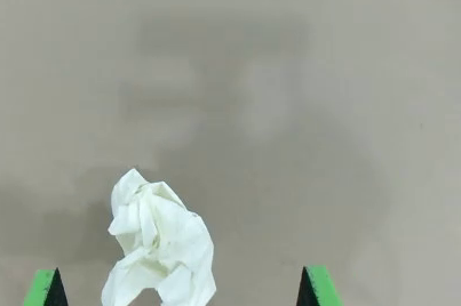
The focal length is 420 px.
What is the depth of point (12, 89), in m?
0.196
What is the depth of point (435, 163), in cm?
19.2
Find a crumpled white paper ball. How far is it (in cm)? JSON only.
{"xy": [160, 259], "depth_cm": 16.9}
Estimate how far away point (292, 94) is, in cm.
19.1
